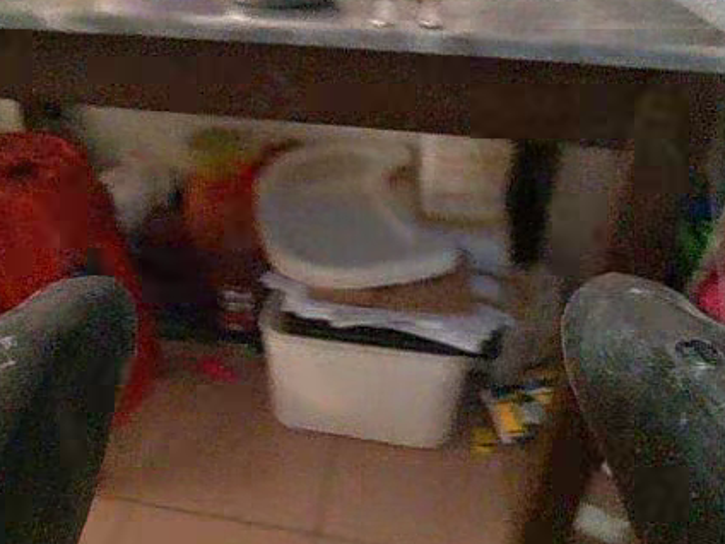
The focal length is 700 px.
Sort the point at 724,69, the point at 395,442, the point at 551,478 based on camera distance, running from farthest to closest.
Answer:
the point at 395,442 → the point at 551,478 → the point at 724,69

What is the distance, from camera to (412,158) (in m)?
1.213

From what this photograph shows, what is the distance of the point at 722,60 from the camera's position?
0.554 meters

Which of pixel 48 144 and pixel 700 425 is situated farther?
pixel 48 144

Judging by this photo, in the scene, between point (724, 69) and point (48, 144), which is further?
point (48, 144)

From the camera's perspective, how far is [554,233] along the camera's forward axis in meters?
1.164

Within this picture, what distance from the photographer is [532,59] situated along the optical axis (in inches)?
22.32

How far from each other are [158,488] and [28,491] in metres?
0.966

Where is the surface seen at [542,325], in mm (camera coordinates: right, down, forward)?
(278, 84, 1103)

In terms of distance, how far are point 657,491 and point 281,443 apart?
0.992 metres

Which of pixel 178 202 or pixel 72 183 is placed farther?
pixel 178 202

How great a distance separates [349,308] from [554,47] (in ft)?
1.600

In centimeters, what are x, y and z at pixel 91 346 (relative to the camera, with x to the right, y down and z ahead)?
(-3.2, 0.9, 8.0)

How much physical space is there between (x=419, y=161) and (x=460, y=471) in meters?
0.511

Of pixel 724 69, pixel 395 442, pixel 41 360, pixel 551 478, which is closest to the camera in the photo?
pixel 41 360

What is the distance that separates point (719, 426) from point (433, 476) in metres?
0.981

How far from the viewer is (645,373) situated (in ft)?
0.265

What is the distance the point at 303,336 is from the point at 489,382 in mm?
314

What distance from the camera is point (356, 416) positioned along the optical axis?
1023 millimetres

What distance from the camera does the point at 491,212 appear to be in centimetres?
111.3

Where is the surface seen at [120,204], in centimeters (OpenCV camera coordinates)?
(-39.6, -11.0, 111.6)

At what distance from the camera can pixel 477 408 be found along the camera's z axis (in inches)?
43.90

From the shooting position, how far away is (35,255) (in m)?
0.820
